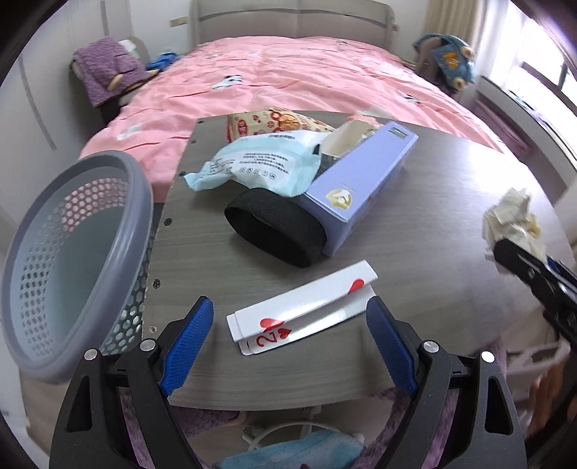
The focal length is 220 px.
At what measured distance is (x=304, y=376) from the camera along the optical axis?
113 mm

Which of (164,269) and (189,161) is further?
(189,161)

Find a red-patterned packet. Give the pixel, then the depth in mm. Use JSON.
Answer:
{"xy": [274, 122], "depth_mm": 187}

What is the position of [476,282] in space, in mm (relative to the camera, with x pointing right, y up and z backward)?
(168, -32, -145)

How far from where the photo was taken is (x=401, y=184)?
195 mm

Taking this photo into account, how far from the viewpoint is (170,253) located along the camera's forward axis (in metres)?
0.149

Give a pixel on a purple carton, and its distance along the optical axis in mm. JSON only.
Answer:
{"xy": [360, 180], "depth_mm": 131}

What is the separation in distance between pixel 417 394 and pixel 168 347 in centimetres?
8.9

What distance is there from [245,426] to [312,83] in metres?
1.016

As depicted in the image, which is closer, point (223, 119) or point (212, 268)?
point (212, 268)

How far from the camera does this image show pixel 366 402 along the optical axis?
1.879ft

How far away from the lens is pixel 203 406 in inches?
3.91

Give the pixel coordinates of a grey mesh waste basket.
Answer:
[72,259]

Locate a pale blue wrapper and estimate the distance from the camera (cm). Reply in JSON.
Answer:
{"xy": [259, 162], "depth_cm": 13.6}

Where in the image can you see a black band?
(277, 231)

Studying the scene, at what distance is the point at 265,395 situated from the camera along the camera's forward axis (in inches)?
4.19

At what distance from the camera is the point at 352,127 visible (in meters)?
0.179

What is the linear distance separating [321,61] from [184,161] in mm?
860

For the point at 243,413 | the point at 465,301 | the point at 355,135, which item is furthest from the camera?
the point at 243,413

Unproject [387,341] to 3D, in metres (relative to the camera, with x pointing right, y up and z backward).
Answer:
(0.043, -0.042, -0.085)

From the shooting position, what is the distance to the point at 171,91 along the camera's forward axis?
1.659 ft

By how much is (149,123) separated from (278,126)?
1.270 ft

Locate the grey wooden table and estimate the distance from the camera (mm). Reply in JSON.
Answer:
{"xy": [414, 223], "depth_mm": 172}
